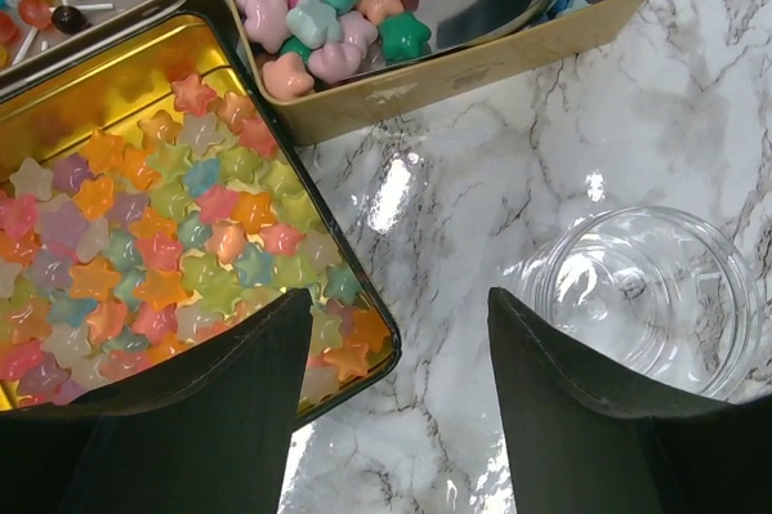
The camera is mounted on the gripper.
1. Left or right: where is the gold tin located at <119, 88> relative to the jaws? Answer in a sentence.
To line up with the gold tin located at <119, 88>, the gripper must shift left.
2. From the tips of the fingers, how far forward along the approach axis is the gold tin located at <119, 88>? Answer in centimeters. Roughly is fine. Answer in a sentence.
Only counting the approach direction, the gold tin located at <119, 88> is forward of the fingertip plane by 12 centimeters.
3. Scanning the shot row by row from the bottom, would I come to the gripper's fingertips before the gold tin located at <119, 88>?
Yes.
